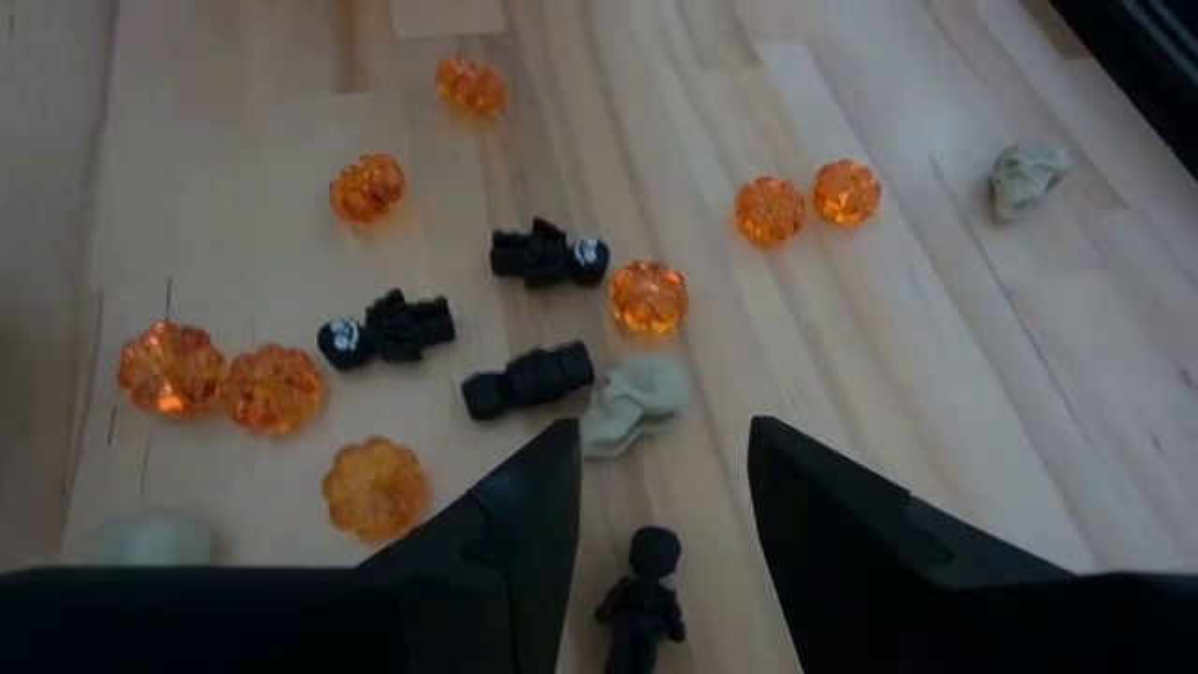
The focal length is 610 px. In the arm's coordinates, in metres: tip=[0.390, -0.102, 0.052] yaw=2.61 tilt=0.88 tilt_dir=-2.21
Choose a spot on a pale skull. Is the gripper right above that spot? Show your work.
Pale skull: pixel (633, 405)
Going straight down, the gripper lands at: (621, 517)
Gap right in the picture ~ 0.000 m
Gap up in the picture ~ 0.023 m
Picture right, in the arm's axes = (cos(yaw), sin(yaw)) = (cos(2.61), sin(2.61)) = (-0.862, 0.507)
Picture up, in the arm's axes = (-sin(yaw), cos(yaw)) = (-0.507, -0.862)
Move = gap right * picture right + gap up * picture up = 0.000 * (-0.862, 0.507) + 0.023 * (-0.507, -0.862) = (-0.012, -0.020) m
New position = tip + move = (0.390, -0.102) + (-0.012, -0.020) = (0.378, -0.122) m
Distance to move = sqrt((-0.012)**2 + (-0.020)**2) = 0.023 m
Lined up (within 0.02 m)? 0.023 >= 0.02, so no
